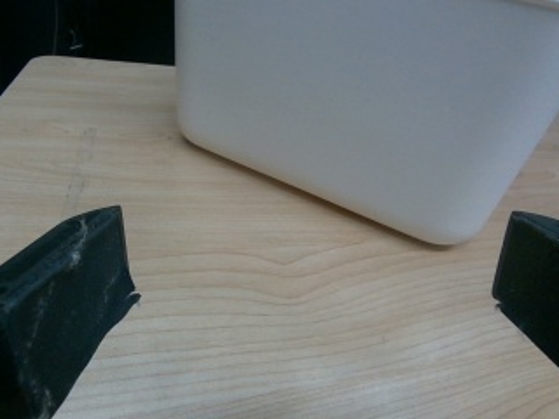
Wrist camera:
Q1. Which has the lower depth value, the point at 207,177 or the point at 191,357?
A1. the point at 191,357

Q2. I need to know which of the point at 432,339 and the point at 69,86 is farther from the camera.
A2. the point at 69,86

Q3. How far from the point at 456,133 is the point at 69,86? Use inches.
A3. ~14.1 inches

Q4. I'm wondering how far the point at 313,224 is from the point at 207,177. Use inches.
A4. ~3.4 inches

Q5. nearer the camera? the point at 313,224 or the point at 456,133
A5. the point at 456,133

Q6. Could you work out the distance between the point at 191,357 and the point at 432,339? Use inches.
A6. ~4.7 inches

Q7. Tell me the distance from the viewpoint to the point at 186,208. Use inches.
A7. ~9.6 inches

